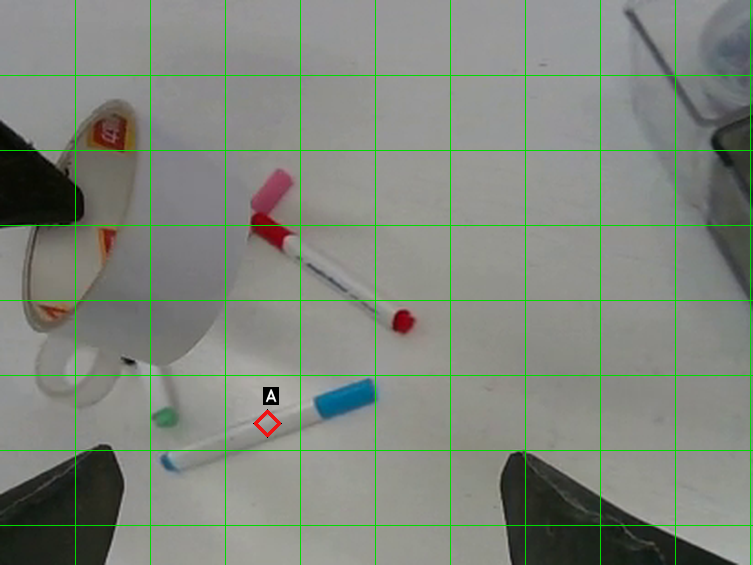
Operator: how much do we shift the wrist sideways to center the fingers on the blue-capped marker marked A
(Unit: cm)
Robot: 3.3 cm left
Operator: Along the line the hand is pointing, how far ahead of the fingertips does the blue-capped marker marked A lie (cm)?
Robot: ~14.0 cm
